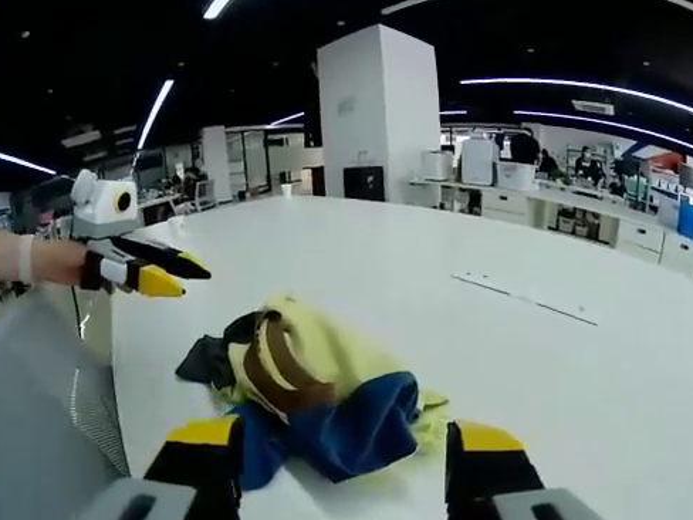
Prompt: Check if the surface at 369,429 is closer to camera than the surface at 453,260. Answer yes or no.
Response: yes

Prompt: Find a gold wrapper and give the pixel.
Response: can't see any gold wrapper

